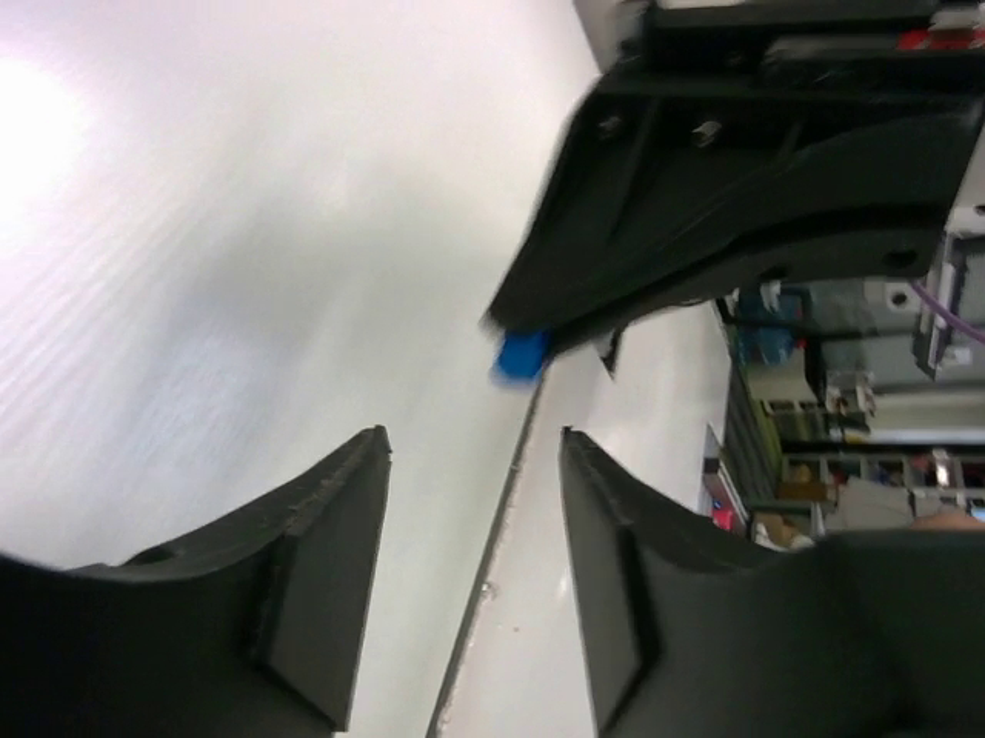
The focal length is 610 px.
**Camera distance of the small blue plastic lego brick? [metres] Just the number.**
0.164

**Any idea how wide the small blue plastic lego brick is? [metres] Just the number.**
0.013

